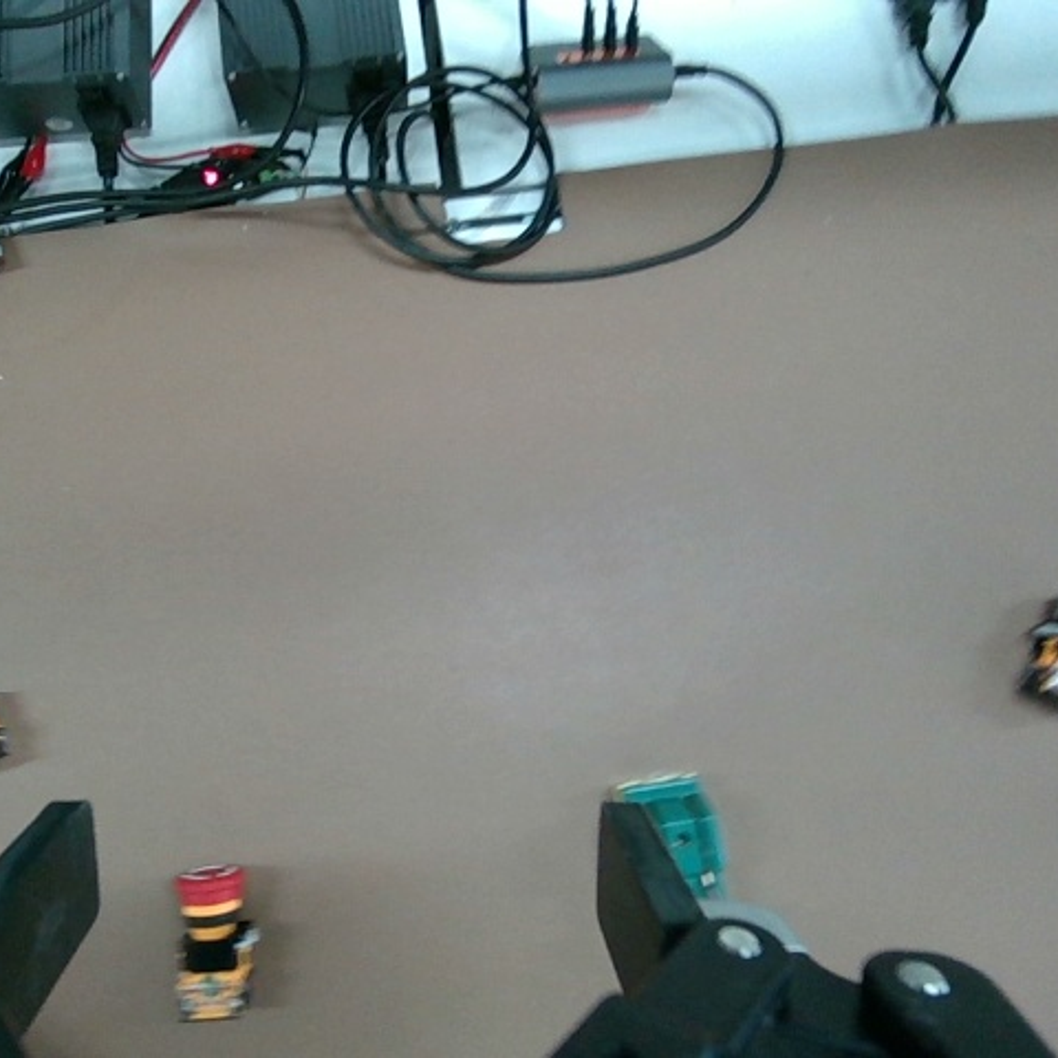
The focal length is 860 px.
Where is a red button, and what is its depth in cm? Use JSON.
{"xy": [210, 889], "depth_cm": 46.2}
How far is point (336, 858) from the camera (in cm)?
49.3
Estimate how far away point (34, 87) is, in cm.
54.9
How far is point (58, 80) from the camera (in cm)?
54.5
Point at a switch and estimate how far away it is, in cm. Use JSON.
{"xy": [682, 825], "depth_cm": 45.3}
